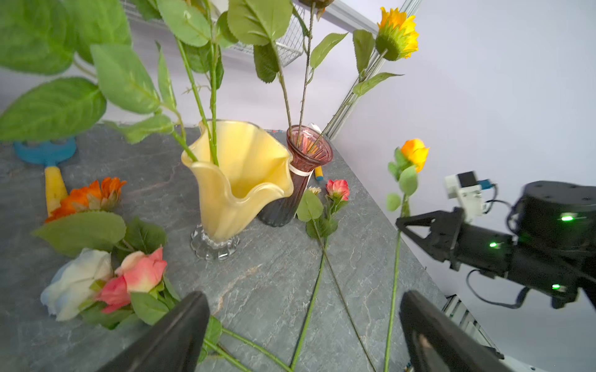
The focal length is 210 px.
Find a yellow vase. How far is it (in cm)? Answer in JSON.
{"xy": [251, 180], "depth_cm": 34.6}
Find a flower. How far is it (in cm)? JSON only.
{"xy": [67, 292], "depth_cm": 25.5}
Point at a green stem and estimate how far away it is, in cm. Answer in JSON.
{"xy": [247, 341], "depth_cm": 33.5}
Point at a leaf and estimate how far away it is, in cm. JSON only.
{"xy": [60, 107], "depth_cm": 12.4}
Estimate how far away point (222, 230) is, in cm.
33.2
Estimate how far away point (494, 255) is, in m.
0.26
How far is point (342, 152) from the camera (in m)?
0.89
